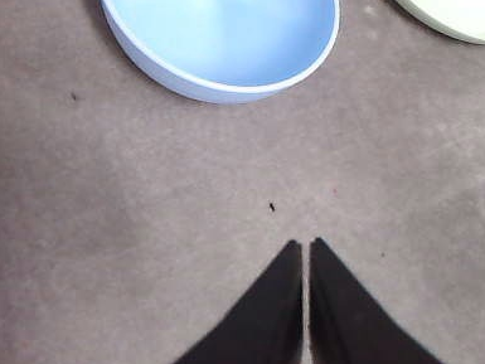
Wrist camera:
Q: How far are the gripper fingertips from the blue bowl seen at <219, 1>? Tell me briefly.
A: 0.267m away.
